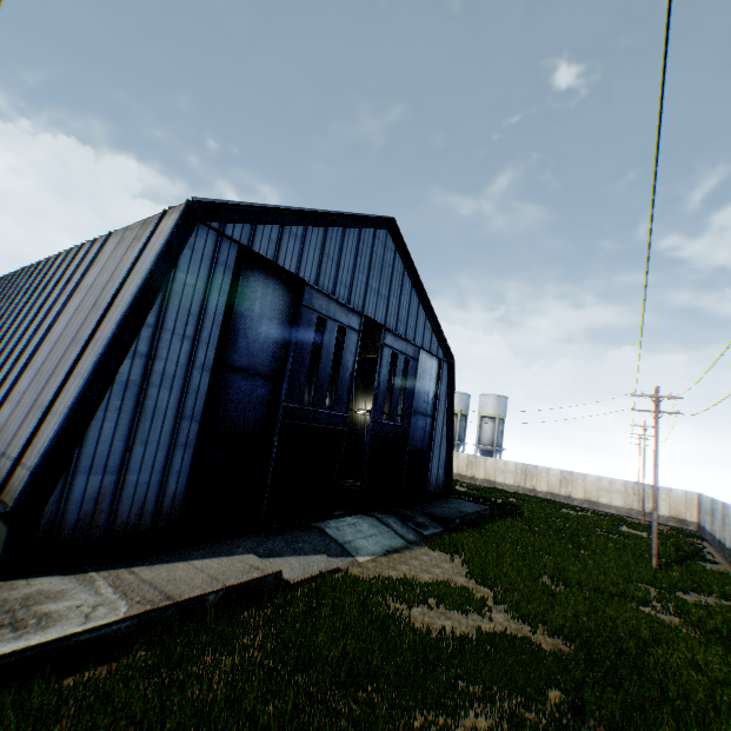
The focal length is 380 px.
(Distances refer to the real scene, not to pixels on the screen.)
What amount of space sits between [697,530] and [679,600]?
2696 centimetres

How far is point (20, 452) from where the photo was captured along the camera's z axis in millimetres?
9891

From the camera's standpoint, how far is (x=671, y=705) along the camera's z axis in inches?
334

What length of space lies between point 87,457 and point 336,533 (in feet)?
33.3

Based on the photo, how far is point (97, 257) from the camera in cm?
1486

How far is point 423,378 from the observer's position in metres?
26.7

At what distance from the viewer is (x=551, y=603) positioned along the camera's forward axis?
13317 mm

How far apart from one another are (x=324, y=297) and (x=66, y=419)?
35.9 feet

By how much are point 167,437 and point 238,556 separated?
174 inches

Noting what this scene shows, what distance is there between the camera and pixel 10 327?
1710 centimetres

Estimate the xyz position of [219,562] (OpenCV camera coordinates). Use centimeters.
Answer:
(-442, 593, 1142)

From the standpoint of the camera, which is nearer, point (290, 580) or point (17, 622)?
point (17, 622)

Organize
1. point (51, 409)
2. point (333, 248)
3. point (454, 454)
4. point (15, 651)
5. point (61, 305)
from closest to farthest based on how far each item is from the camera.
point (15, 651)
point (51, 409)
point (61, 305)
point (333, 248)
point (454, 454)

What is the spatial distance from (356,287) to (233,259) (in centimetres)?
755

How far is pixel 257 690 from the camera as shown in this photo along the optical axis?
7261mm

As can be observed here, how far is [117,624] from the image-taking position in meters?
7.84

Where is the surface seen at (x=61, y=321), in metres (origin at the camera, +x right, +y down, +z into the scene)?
(-10.98, -1.59, 13.55)

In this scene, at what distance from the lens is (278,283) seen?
1620cm

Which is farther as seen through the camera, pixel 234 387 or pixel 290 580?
pixel 234 387

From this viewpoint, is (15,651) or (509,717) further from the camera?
(509,717)

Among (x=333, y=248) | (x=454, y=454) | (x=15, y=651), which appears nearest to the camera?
(x=15, y=651)

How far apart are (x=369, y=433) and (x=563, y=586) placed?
1107 centimetres

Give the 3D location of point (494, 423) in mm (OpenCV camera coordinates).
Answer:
(18975, 8393, 55388)
